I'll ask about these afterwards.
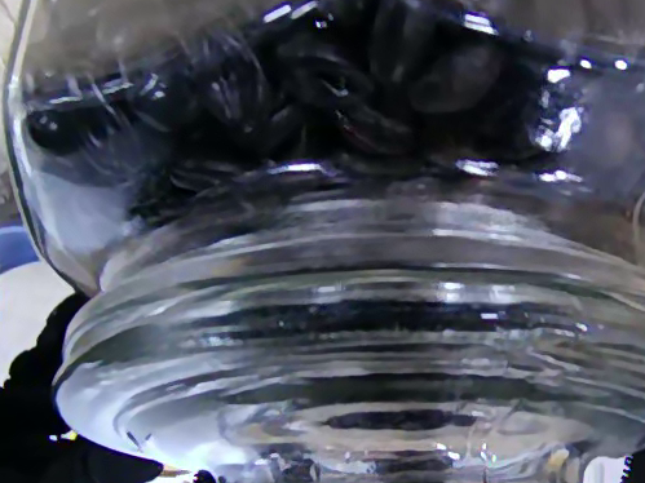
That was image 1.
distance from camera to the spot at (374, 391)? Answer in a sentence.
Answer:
The camera is 7.0 centimeters from the spot at (374, 391).
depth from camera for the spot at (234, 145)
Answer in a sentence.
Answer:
Its depth is about 7.8 centimeters.
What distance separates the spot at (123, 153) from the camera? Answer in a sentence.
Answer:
It's roughly 8.2 centimeters from the lens.
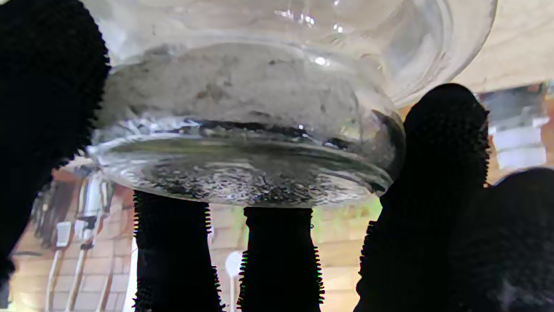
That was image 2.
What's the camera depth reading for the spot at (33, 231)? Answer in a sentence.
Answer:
The spot at (33, 231) sits about 74.2 centimeters away.
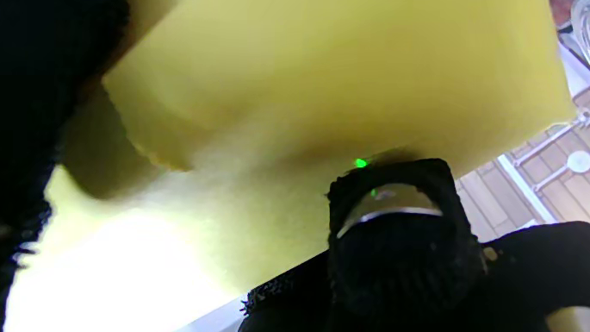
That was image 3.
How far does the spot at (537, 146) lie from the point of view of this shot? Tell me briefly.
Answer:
Approximately 62.1 centimeters.
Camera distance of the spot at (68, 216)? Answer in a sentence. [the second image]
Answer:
It's about 70.5 centimeters away.
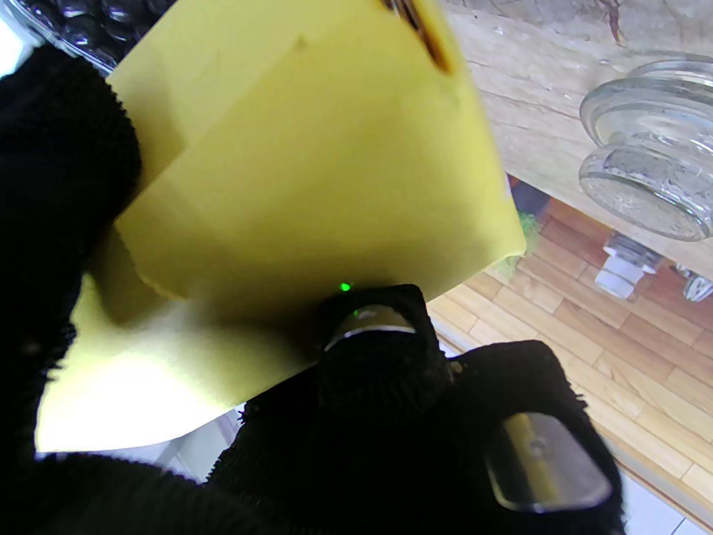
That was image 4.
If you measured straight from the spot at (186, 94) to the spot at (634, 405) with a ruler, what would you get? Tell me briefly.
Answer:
Just about 59.3 centimeters.
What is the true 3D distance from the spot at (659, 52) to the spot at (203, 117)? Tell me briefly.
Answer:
Roughly 19.1 centimeters.
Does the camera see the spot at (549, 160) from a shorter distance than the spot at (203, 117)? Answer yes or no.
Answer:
no
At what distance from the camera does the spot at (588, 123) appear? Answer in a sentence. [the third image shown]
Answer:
I'd estimate 59.2 centimeters.
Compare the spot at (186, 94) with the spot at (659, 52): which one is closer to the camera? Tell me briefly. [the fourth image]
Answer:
The spot at (186, 94), I think.
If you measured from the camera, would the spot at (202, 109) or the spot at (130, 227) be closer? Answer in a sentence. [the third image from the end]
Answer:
The spot at (202, 109) is closer.
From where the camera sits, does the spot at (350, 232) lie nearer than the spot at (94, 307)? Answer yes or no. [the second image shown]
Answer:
yes
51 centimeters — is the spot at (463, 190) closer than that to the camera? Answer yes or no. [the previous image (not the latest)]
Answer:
no
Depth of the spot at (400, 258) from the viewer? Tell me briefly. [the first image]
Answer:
Looks like 6.8 centimeters.
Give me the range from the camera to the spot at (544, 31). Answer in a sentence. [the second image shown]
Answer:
It's 23.7 centimeters away.
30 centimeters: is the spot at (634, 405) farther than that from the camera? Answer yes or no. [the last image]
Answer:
yes
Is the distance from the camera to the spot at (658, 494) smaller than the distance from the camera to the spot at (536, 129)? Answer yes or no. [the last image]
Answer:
no
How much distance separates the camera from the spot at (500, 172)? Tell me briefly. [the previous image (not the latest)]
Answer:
64.0 centimeters.
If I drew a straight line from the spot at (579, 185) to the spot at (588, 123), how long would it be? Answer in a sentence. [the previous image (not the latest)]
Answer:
I get 9.0 centimeters.
